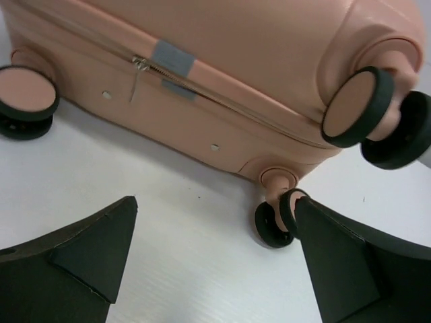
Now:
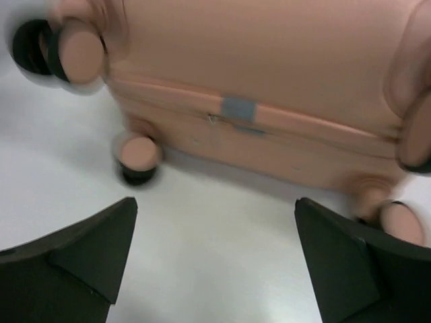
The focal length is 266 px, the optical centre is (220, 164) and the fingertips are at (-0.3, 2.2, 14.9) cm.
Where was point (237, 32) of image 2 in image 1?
out of view
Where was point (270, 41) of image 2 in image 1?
out of view
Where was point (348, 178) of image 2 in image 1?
[262, 164]
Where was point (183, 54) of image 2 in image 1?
out of view
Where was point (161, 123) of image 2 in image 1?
[67, 59]
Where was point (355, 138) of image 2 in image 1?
[284, 116]
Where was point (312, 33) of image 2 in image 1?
out of view
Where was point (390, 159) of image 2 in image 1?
[310, 146]
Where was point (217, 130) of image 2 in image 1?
[139, 83]
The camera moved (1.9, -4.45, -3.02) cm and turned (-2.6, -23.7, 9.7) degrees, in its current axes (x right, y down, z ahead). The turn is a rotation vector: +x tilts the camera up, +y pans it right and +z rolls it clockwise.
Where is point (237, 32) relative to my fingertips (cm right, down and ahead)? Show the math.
Match in image 1: out of view, so can't triangulate
Estimated depth ~ 18.8 cm
Right of the camera = (x - centre x) * depth / focal length = (237 - 220) * 18.8 / 266 = 1.2 cm
Down from the camera = (y - centre y) * depth / focal length = (32 - 164) * 18.8 / 266 = -9.3 cm
From the fingertips = (right, down, depth) - fingertips = (1.2, -9.3, 18.8) - (-0.3, 2.2, 14.9) = (1.5, -11.5, 3.9) cm
If I closed now, would that point be between the fingertips? no
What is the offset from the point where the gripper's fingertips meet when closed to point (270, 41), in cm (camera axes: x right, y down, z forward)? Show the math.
Match in image 1: out of view, so can't triangulate
Estimated depth ~ 18.5 cm
Right of the camera = (x - centre x) * depth / focal length = (270 - 220) * 18.5 / 266 = 3.5 cm
Down from the camera = (y - centre y) * depth / focal length = (41 - 164) * 18.5 / 266 = -8.6 cm
From the fingertips = (right, down, depth) - fingertips = (3.5, -8.6, 18.5) - (-0.3, 2.2, 14.9) = (3.8, -10.8, 3.6) cm
If I closed now, would that point be between the fingertips? no
